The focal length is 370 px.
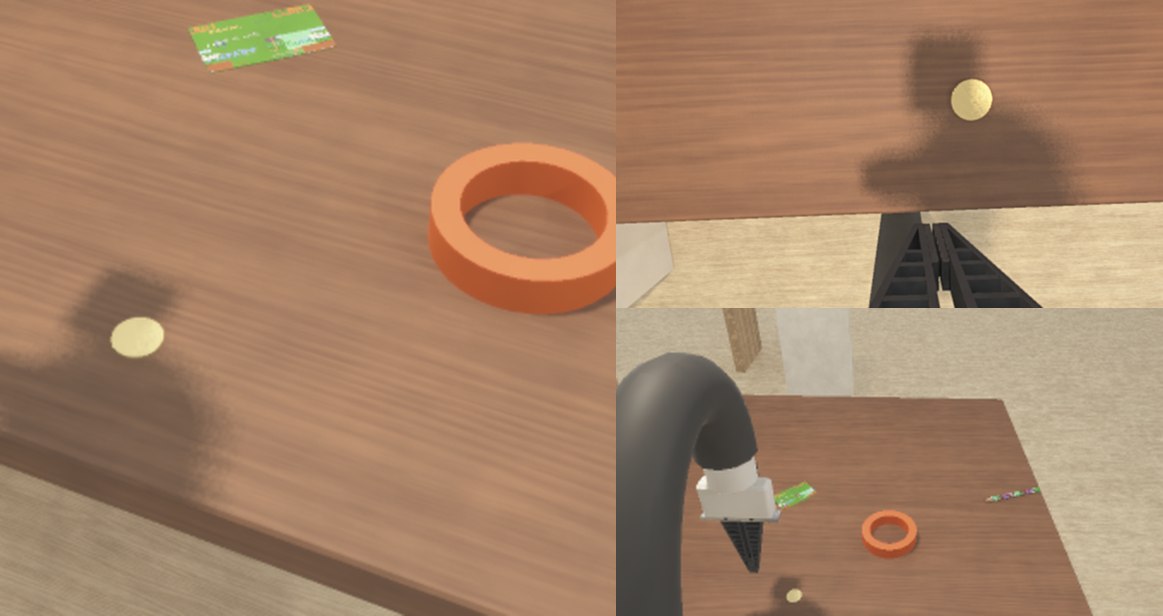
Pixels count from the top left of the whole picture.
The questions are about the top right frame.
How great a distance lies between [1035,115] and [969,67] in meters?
0.05

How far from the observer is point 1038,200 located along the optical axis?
0.25m

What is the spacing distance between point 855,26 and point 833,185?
0.337 feet

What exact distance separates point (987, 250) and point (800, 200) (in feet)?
2.80

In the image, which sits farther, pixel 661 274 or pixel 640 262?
pixel 661 274

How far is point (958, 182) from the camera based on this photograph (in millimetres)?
245

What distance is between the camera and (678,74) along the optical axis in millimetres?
236

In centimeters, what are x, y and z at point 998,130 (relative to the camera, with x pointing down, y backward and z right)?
(-1.5, -23.7, 7.1)

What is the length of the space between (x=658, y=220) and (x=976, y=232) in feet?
2.80

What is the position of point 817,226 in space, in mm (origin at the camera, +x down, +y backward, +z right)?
(194, -1000, -192)

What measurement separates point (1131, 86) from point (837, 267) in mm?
921

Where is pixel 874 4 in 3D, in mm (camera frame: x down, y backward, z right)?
(-91, -224, -8)

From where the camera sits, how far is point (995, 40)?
0.23 metres

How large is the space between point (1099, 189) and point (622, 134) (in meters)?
0.32

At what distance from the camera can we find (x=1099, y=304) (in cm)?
102.6

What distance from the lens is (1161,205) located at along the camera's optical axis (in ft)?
3.16

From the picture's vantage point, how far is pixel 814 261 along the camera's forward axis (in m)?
1.02

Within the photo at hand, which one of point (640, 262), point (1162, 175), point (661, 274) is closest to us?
point (1162, 175)

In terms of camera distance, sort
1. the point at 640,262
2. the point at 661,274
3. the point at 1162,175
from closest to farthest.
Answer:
1. the point at 1162,175
2. the point at 640,262
3. the point at 661,274

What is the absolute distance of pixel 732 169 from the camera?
0.25 m

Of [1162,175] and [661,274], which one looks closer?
[1162,175]

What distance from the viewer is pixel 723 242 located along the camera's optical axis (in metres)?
1.02
